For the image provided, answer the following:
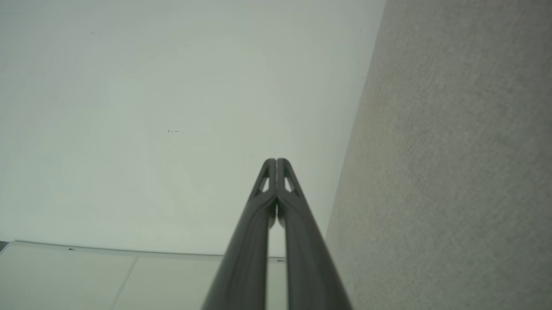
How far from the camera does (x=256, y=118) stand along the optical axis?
625 millimetres

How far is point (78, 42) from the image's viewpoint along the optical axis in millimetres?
524

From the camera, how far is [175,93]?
587 mm

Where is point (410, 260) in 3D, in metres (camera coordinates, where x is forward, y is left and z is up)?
(0.211, -0.137, -0.110)

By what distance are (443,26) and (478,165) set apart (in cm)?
12.1

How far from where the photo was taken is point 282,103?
1.959ft

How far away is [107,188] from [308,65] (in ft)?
2.716

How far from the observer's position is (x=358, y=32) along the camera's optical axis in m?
0.489

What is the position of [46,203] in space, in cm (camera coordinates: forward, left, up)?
(82.5, 94.3, -20.9)

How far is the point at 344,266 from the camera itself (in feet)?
1.387

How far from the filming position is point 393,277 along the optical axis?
0.241 m

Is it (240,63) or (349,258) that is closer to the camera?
(349,258)

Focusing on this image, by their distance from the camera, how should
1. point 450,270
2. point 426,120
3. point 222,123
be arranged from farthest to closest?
point 222,123 → point 426,120 → point 450,270

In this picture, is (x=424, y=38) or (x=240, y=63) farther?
(x=240, y=63)

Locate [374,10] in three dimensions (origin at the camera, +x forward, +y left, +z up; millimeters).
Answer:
(463, -221, 317)

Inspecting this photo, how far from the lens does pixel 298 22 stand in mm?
486

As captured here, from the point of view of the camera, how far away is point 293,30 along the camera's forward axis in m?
0.496

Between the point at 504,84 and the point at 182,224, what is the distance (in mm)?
953

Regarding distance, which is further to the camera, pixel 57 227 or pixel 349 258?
pixel 57 227

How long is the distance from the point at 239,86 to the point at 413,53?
43.9cm

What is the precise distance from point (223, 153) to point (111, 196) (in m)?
0.504

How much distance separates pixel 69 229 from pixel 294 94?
116.3 cm

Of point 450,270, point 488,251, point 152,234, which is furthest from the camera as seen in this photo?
point 152,234
